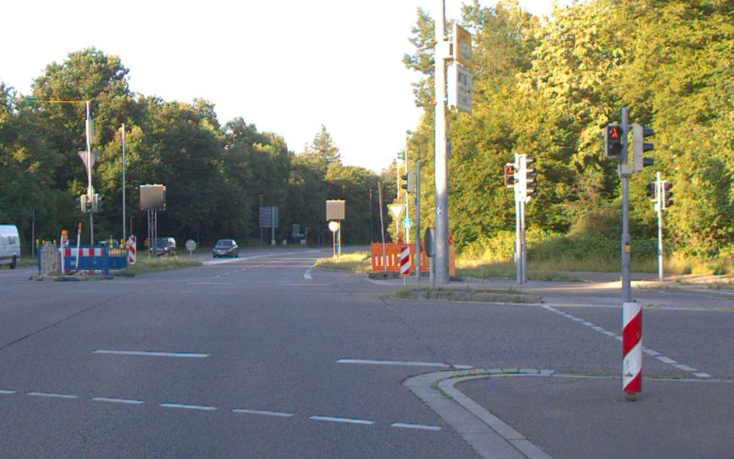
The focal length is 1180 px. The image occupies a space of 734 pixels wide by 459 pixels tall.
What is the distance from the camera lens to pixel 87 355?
1374 cm

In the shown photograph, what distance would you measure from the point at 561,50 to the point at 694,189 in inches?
766

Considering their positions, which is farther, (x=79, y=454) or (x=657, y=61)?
(x=657, y=61)

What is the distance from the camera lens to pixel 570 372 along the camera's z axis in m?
12.5

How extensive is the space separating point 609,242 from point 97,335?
36.4m

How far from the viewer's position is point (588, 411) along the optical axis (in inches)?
390

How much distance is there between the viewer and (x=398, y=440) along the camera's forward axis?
8.50 metres

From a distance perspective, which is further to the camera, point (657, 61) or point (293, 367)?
point (657, 61)

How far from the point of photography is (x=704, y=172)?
146 ft

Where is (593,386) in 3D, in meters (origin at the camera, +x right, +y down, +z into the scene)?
(2.11, 1.41, 11.31)

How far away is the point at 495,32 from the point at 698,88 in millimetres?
26081

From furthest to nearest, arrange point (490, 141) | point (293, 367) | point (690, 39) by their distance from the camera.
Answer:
point (490, 141) > point (690, 39) > point (293, 367)

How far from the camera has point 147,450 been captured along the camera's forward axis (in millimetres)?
7941

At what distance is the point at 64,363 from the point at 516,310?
914 centimetres

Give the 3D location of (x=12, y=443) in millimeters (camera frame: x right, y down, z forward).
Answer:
(-2510, 1447, 8220)

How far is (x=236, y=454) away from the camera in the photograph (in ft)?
25.9

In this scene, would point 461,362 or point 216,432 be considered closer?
point 216,432

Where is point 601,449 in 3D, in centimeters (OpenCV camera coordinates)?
(160, 144, 829)

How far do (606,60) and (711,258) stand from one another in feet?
82.0

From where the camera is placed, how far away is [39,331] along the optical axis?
1674cm

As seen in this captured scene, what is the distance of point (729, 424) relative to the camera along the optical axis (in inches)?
359

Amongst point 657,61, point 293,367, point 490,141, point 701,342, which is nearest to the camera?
point 293,367

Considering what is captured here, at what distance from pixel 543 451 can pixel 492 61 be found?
71.7m
